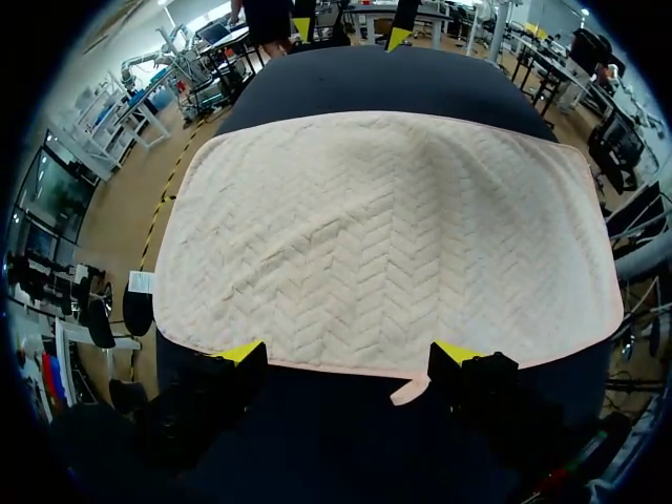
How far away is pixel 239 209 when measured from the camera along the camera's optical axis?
9.50 inches

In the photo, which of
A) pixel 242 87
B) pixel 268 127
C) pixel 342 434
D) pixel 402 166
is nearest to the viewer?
pixel 342 434

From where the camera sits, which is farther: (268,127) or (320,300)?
(268,127)

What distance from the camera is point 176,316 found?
20.6cm

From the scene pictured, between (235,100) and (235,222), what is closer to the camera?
(235,222)

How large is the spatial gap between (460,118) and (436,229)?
214 mm

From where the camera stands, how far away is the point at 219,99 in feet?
4.66

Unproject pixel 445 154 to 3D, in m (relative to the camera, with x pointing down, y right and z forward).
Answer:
(-0.129, 0.124, 0.232)

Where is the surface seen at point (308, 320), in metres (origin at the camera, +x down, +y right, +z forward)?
(0.055, -0.033, 0.194)

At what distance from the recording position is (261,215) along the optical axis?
234 mm

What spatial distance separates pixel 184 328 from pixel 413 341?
247 millimetres

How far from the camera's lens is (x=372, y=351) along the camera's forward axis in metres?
0.18

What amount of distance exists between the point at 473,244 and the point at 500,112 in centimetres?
29.8

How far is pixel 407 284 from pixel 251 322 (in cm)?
15.4

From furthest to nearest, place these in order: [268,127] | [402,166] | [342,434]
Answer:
[268,127], [402,166], [342,434]

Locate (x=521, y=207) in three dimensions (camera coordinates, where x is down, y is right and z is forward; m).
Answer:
(-0.064, 0.217, 0.205)

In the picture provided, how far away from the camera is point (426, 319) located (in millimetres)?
185

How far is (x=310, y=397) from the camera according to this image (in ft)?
0.58

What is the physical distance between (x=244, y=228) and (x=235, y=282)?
0.06m

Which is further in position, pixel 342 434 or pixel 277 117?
pixel 277 117

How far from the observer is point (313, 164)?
9.75 inches

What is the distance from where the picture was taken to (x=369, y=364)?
0.18m

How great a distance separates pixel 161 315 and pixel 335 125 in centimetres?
34.6
